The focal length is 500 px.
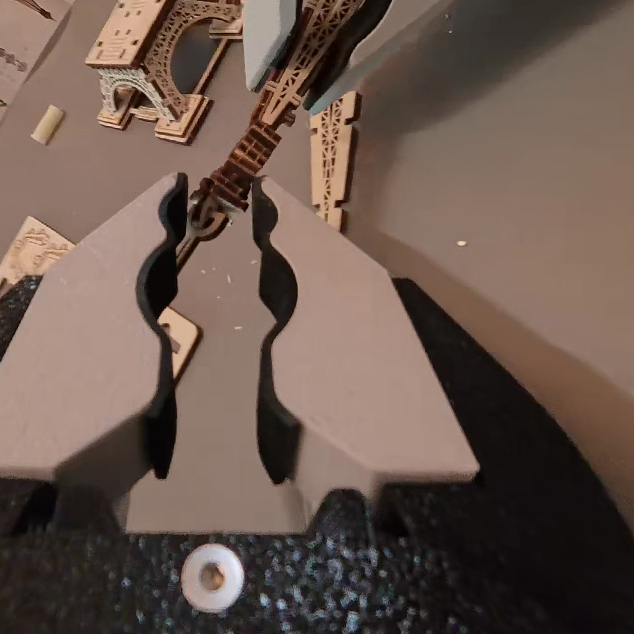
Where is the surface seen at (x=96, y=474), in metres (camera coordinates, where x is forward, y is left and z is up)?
(0.066, 0.030, -0.020)

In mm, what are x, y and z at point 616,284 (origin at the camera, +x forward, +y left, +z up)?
(138, -69, 10)

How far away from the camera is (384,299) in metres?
0.10

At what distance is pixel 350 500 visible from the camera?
0.218ft

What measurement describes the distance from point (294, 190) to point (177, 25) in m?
0.11

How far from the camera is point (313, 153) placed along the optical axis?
0.607ft

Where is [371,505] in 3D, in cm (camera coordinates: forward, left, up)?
(7.1, -0.6, -2.3)

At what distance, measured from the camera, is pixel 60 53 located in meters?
0.32

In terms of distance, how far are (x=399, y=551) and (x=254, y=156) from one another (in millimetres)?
106

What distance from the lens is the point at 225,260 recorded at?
0.637 ft

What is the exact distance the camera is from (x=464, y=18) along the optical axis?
6.82 inches

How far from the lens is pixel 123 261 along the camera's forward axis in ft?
0.31

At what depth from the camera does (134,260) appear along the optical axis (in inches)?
3.71

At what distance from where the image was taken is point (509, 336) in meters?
0.14
